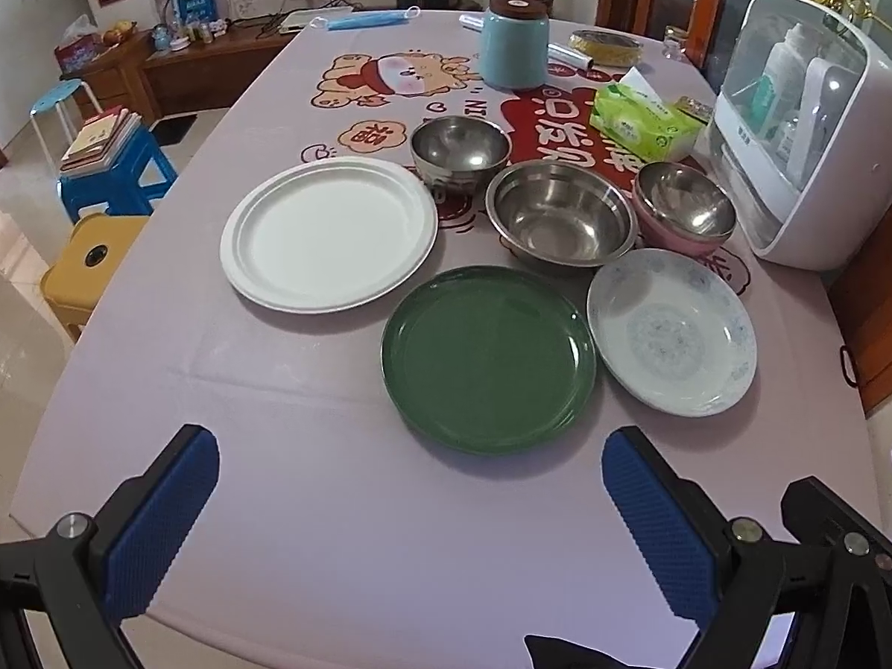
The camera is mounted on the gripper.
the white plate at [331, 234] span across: 0.23 metres.
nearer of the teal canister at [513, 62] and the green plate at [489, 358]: The green plate.
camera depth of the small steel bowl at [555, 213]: 0.46 metres.
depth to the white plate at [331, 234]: 0.47 metres.
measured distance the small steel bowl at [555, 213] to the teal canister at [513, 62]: 0.29 metres.
